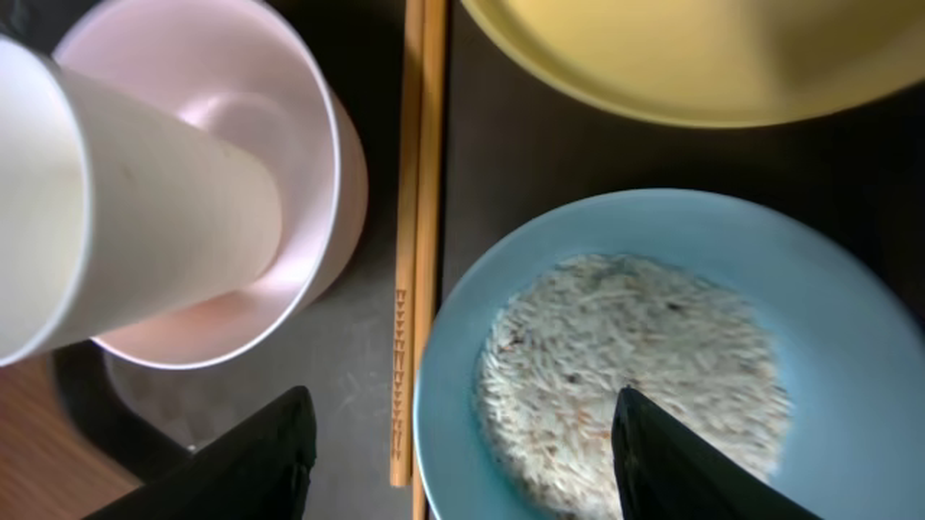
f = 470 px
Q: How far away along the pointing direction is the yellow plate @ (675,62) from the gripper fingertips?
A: 3.6 inches
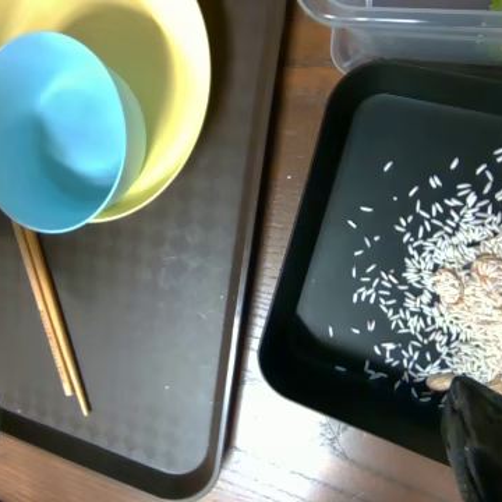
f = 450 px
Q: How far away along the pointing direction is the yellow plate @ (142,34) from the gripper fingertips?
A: 9.8 inches
